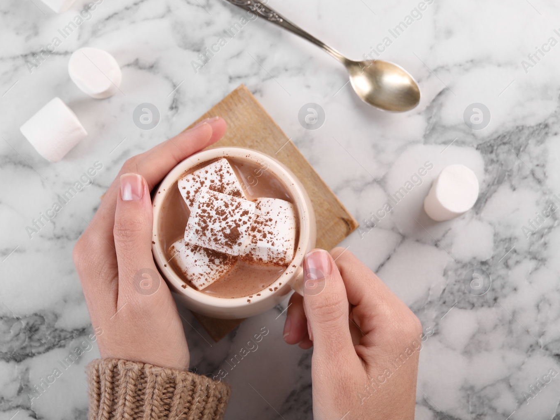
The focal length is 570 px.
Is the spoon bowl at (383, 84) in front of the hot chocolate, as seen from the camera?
no
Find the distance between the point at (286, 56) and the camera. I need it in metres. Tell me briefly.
Maybe 0.389 m.
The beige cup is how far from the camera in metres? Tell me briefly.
Close to 0.276 m.
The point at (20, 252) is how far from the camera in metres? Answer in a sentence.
I'd say 0.385 m.
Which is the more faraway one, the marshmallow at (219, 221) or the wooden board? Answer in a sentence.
That's the wooden board.
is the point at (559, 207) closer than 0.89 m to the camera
yes
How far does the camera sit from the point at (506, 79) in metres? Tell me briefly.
Roughly 0.388 m from the viewpoint.
